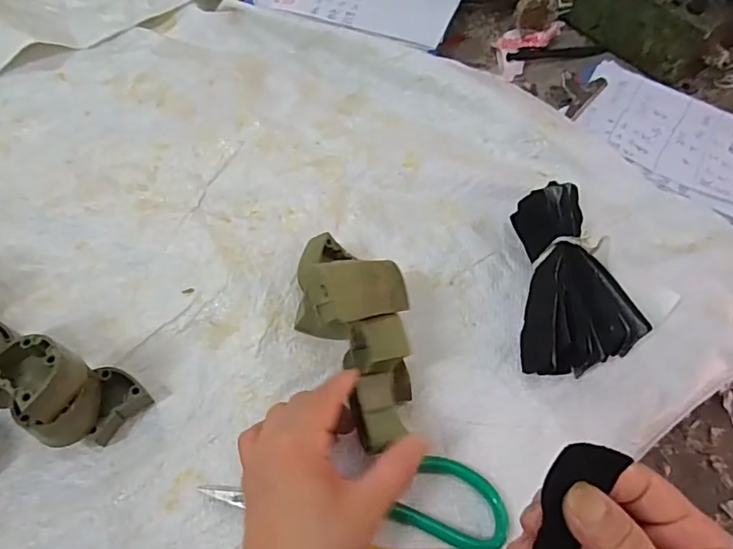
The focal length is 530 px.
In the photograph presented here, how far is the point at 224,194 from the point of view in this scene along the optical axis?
0.463 metres

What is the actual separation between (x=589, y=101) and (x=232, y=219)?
0.385 m

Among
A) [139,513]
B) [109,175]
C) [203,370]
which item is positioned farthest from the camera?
[109,175]

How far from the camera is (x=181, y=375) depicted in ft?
1.241

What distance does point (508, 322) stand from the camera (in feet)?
1.375

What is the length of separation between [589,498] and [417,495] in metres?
0.139

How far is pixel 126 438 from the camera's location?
0.352 metres

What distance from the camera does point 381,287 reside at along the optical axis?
341 millimetres

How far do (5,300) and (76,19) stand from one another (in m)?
0.344

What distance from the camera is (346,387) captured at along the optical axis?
1.059 ft

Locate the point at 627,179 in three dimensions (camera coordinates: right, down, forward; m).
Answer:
(0.240, -0.086, 0.495)

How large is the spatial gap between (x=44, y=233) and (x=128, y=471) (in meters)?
0.217

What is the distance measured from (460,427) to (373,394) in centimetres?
8.2

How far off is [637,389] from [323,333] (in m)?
0.239

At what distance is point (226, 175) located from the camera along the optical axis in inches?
18.78

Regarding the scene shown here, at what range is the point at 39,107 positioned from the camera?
49.5cm

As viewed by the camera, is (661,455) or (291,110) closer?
(291,110)

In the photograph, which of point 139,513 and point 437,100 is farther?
point 437,100

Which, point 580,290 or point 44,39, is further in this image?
point 44,39

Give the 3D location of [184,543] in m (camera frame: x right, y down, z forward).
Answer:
(-0.114, 0.169, 0.319)

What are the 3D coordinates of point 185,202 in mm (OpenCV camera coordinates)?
(-158, -62, 456)

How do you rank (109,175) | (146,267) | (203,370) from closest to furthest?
(203,370) → (146,267) → (109,175)

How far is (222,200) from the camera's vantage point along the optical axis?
46.0cm
